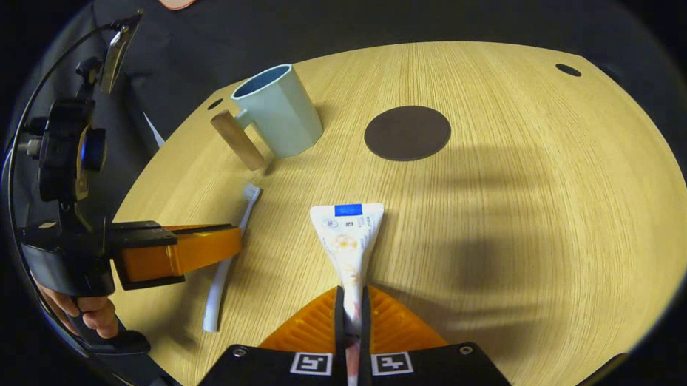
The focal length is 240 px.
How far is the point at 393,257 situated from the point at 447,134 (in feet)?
0.511

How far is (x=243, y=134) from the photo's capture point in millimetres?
230

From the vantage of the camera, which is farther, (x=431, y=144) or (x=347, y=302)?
(x=431, y=144)

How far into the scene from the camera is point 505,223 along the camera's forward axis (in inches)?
6.09

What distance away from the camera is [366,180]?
0.749 ft

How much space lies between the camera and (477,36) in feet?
1.041

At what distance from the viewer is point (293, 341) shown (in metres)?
0.083

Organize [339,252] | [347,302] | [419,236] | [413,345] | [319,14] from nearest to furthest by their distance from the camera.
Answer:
1. [413,345]
2. [347,302]
3. [339,252]
4. [419,236]
5. [319,14]

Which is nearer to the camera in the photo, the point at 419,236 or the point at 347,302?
the point at 347,302

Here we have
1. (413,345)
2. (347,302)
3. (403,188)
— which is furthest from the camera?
(403,188)

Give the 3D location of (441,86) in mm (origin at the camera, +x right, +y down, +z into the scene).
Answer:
(138, -170, 278)

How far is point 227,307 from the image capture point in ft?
0.632

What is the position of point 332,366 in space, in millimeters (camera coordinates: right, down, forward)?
(-4, 70, 61)

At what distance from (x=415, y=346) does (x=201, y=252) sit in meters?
0.176

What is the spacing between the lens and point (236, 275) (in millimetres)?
213

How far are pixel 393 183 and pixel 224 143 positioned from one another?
1.102 feet

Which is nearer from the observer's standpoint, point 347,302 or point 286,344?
point 286,344

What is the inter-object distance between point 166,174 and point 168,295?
0.339 meters

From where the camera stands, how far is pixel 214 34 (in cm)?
39.1

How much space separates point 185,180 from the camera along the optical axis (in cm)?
37.0

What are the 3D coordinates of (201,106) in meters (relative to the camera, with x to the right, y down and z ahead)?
(-0.472, -0.323, 0.625)

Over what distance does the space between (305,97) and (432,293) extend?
260 millimetres

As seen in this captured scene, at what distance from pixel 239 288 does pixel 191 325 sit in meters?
0.102
